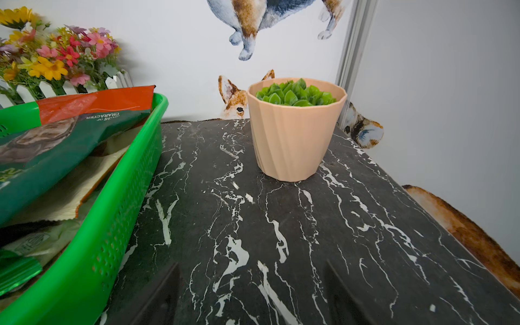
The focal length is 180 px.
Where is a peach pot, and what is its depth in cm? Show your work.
Position in the image: (292, 140)
Edges: (251, 132), (335, 126)
Size in pixels = √((335 - 251)² + (132 - 126)²) = 84 px
Real size ≈ 11.4 cm
Distance = focal length × real size / size in pixels = 180 × 11.4 / 84 = 24.4 cm
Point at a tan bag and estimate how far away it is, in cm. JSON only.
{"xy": [70, 194], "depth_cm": 15.9}
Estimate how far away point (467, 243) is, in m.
0.254
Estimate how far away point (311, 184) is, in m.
0.293
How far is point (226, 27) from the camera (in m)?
0.416
